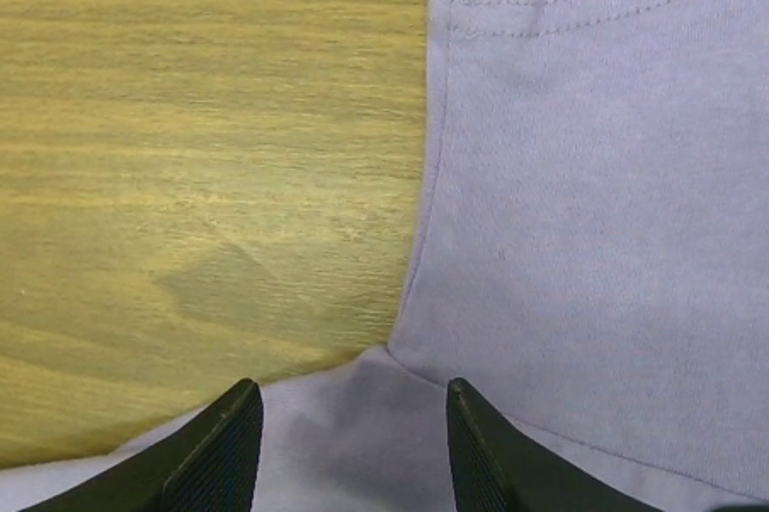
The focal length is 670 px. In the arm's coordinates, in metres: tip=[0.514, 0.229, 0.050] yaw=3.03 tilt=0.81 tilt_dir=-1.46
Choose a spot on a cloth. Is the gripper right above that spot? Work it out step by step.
Cloth: pixel (666, 259)
Where the gripper would land: (380, 370)
Gap right in the image ≈ 0.071 m
Gap up in the image ≈ 0.029 m
Image right, in the arm's axes = (cos(yaw), sin(yaw)) = (cos(3.03), sin(3.03)) = (-0.994, 0.111)
Image up, in the arm's axes = (-sin(yaw), cos(yaw)) = (-0.111, -0.994)
Move = gap right · image right + gap up · image up = 0.071 · (-0.994, 0.111) + 0.029 · (-0.111, -0.994) = (-0.074, -0.021) m
Goal = tip + move = (0.514, 0.229) + (-0.074, -0.021) = (0.440, 0.208) m
Length of the move = √((-0.074)² + (-0.021)²) = 0.077 m
Lined up (within 0.02 m)? 0.077 ≥ 0.02, so no
